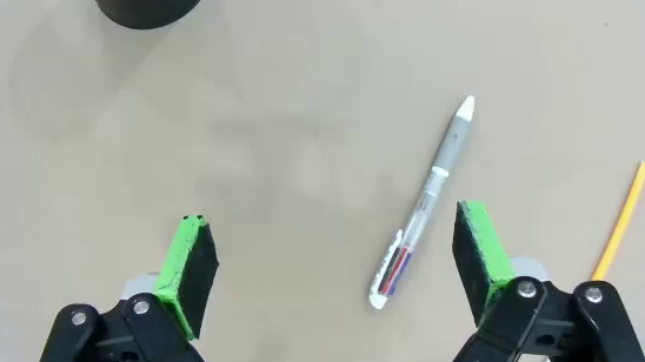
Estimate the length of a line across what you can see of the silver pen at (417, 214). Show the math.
True span ≈ 14.4 cm
Opposite edges: (373, 306), (474, 97)
Span in the image = √((474 − 373)² + (306 − 97)²) = 232 px
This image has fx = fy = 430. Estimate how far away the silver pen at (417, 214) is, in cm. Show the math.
Distance from the camera = focal length × true span / span in the image = 430 × 14.4 / 232 = 26.7 cm
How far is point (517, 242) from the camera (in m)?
0.262
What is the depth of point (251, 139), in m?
0.244
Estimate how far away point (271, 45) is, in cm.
25.1
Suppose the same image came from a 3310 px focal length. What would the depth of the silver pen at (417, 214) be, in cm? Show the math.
Distance from the camera = focal length × true span / span in the image = 3310 × 14.4 / 232 = 205.4 cm
